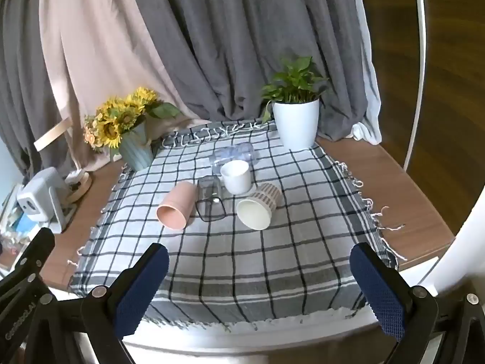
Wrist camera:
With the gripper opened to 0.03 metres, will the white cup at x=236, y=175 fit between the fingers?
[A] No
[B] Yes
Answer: A
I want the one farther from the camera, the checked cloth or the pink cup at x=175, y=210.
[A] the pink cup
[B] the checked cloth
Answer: A
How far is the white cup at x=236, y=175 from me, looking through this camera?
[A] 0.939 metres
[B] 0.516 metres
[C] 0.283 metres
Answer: B
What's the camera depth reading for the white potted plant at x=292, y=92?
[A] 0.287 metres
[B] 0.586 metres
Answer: B
